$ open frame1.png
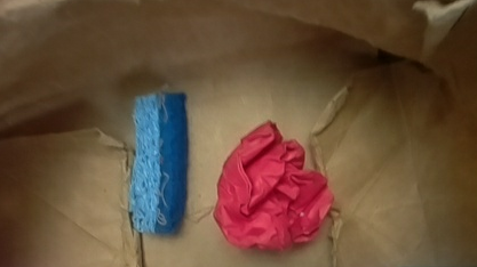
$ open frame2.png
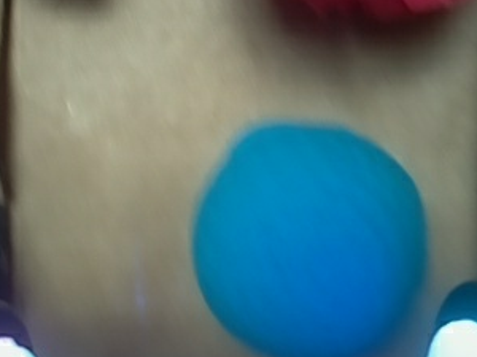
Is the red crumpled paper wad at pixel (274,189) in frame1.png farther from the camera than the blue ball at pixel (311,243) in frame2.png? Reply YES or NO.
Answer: YES
